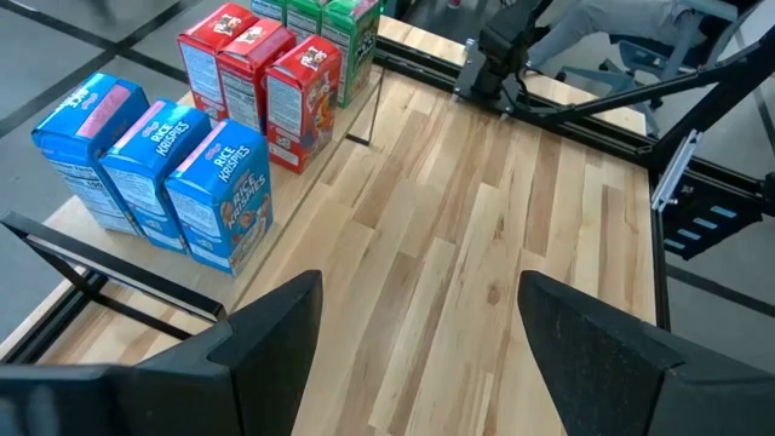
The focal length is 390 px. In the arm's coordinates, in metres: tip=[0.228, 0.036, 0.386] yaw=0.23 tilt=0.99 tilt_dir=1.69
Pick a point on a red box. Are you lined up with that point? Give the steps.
Red box: pixel (303, 76)
Spot straight below the gripper: below the picture
Gap right in the picture ≈ -0.069 m
Gap up in the picture ≈ 0.258 m
Picture right, in the arm's axes = (cos(yaw), sin(yaw)) = (cos(0.23), sin(0.23)) = (0.974, 0.228)
Picture up, in the arm's axes = (-sin(yaw), cos(yaw)) = (-0.228, 0.974)
Move = gap right × picture right + gap up × picture up = -0.069 × (0.974, 0.228) + 0.258 × (-0.228, 0.974) = (-0.126, 0.236) m
Target = tip + move = (0.228, 0.036) + (-0.126, 0.236) = (0.102, 0.272) m
Distance to move = √((-0.126)² + 0.236²) = 0.268 m
Lined up (within 0.02 m)? 0.268 ≥ 0.02, so no
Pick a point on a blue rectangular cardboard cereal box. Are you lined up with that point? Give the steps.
Blue rectangular cardboard cereal box: pixel (171, 128)
Spot straight below the gripper: below the picture
Gap right in the picture ≈ -0.155 m
Gap up in the picture ≈ 0.176 m
Picture right, in the arm's axes = (cos(yaw), sin(yaw)) = (cos(0.23), sin(0.23)) = (0.974, 0.228)
Picture up, in the arm's axes = (-sin(yaw), cos(yaw)) = (-0.228, 0.974)
Move = gap right × picture right + gap up × picture up = -0.155 × (0.974, 0.228) + 0.176 × (-0.228, 0.974) = (-0.191, 0.136) m
Target = tip + move = (0.228, 0.036) + (-0.191, 0.136) = (0.037, 0.172) m
Distance to move = √((-0.191)² + 0.136²) = 0.234 m
Lined up (within 0.02 m)? 0.234 ≥ 0.02, so no
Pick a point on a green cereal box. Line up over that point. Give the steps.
Green cereal box: pixel (340, 29)
Spot straight below the gripper: below the picture
Gap right in the picture ≈ -0.044 m
Gap up in the picture ≈ 0.369 m
Picture right, in the arm's axes = (cos(yaw), sin(yaw)) = (cos(0.23), sin(0.23)) = (0.974, 0.228)
Picture up, in the arm's axes = (-sin(yaw), cos(yaw)) = (-0.228, 0.974)
Move = gap right × picture right + gap up × picture up = -0.044 × (0.974, 0.228) + 0.369 × (-0.228, 0.974) = (-0.127, 0.349) m
Target = tip + move = (0.228, 0.036) + (-0.127, 0.349) = (0.101, 0.385) m
Distance to move = √((-0.127)² + 0.349²) = 0.371 m
Lined up already (within 0.02 m)? 0.371 ≥ 0.02, so no
